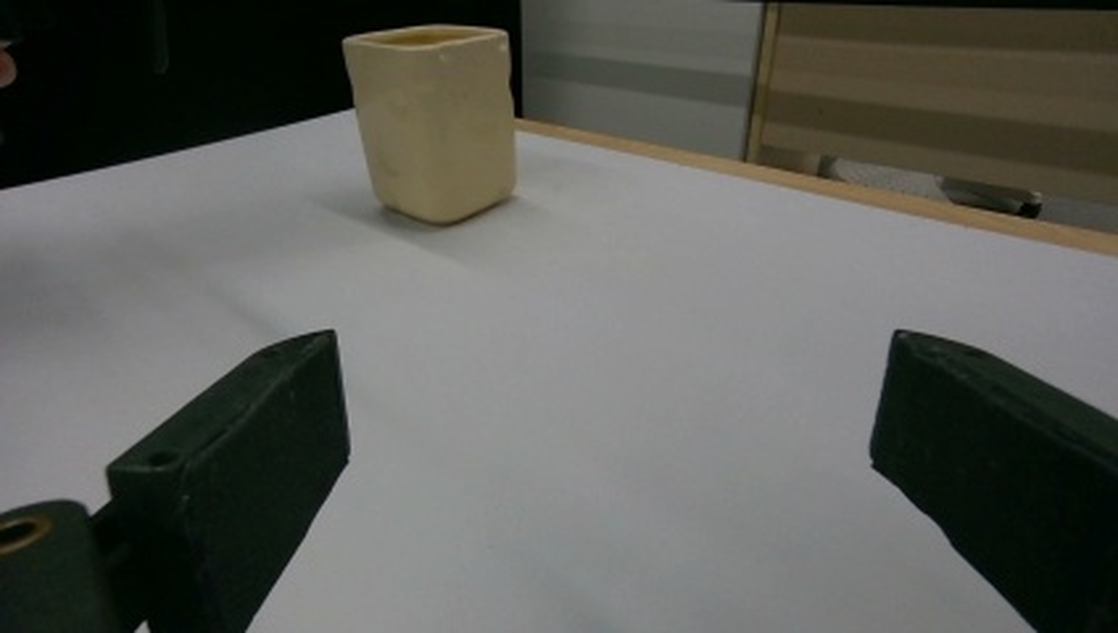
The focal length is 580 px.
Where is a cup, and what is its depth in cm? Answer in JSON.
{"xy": [428, 72], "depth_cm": 31.7}
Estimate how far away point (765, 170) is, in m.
0.509
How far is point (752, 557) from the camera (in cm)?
16.6
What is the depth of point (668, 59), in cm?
150.9
